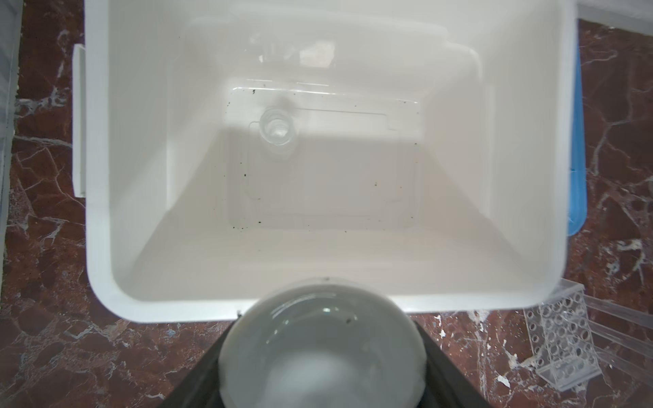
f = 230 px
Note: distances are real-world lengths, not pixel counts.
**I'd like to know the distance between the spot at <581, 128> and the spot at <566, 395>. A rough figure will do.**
Around 41 cm, point to point.

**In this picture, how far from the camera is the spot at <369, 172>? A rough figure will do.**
Somewhere near 33 cm.

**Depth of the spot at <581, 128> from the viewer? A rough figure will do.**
Estimated at 36 cm.

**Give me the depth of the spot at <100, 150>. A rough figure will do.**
It's 14 cm away.

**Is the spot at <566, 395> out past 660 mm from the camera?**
No

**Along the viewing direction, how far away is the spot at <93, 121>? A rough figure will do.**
I'd estimate 14 cm.

